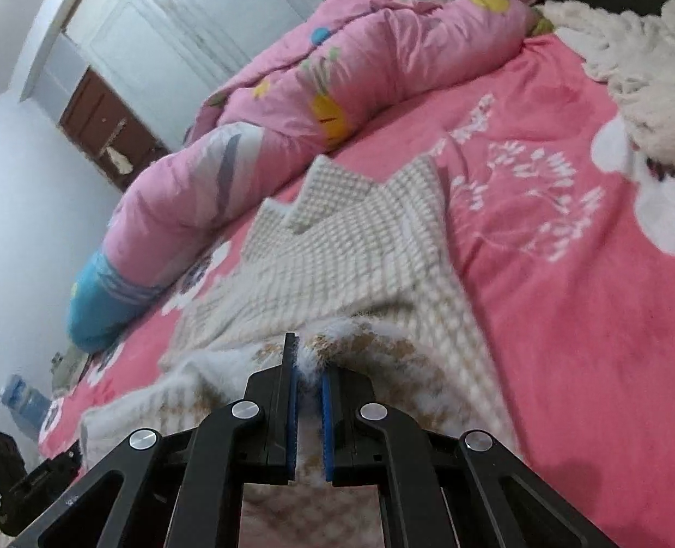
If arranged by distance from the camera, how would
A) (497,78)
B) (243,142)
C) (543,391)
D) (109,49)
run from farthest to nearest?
(109,49) → (243,142) → (497,78) → (543,391)

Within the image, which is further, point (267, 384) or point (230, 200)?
point (230, 200)

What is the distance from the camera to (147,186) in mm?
667

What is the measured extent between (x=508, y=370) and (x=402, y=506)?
6.20 inches

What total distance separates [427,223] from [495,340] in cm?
11.8

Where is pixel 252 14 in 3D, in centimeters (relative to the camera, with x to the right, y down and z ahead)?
(-51.7, -168.0, 164.5)

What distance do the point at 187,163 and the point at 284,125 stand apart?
23.1cm

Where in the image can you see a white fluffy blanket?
(660,70)

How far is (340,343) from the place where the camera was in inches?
4.21

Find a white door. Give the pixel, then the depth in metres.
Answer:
[196,14], 1.617 metres

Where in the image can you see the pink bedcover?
(604, 313)

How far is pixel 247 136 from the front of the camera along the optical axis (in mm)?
639

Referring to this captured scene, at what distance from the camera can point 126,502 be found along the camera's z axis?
0.045 m

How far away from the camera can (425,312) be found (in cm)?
23.0

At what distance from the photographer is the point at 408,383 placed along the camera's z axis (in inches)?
4.47

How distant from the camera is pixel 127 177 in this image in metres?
2.560

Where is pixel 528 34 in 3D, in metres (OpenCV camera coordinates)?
(0.409, -0.488, 0.479)

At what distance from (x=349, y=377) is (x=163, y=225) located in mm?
750

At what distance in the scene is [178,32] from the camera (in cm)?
169.9

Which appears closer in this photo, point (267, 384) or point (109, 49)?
point (267, 384)
